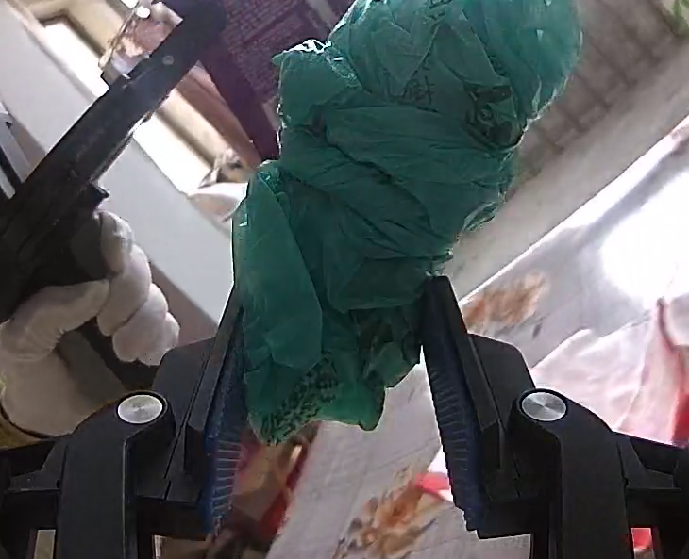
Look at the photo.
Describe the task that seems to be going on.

Picking up or moving a crumpled item with a gripper

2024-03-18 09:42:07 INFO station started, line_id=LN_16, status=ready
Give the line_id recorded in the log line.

The line_id is LN_16.

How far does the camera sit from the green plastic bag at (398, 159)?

Looks like 99 millimeters.

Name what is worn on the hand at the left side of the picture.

A white glove

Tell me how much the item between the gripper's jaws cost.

The photo can't show what it cost.

